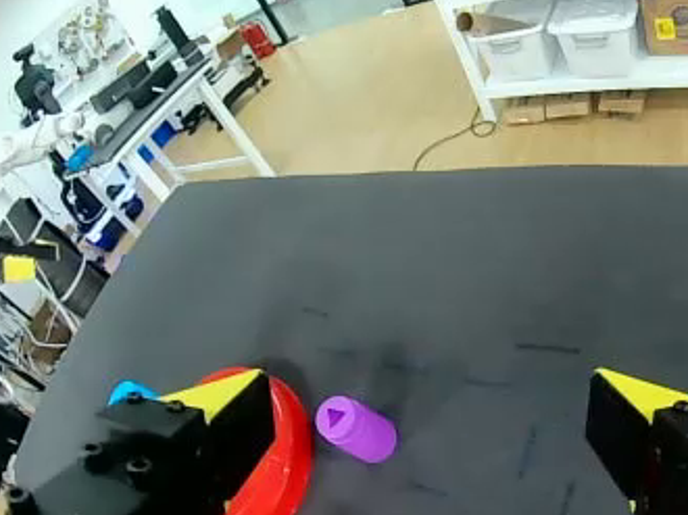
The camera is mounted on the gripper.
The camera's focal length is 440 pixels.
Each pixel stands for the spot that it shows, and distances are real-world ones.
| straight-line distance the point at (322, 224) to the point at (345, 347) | 0.173 metres. |
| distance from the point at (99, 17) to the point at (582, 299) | 5.251 metres. |
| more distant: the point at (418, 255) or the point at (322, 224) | The point at (322, 224). |
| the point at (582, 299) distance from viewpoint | 0.278 metres. |
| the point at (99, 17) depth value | 3.775 metres. |
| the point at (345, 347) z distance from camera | 0.373 metres. |
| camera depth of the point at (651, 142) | 1.135 metres. |
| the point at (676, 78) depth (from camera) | 1.026 metres. |
